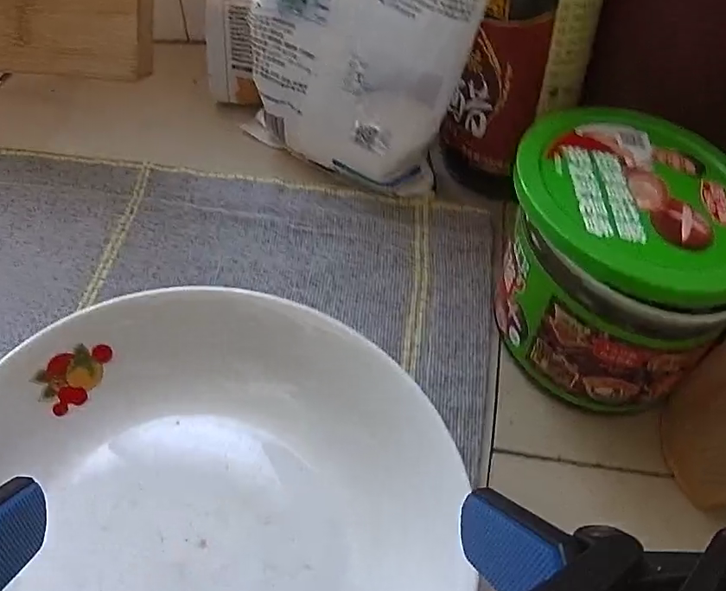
[INFO] pixel column 86, row 456 camera range (m): 0.209
[INFO] distance camera to pixel column 477, row 162 (m): 0.304
[INFO] pixel column 82, row 386 → pixel column 92, row 543 length (m): 0.057
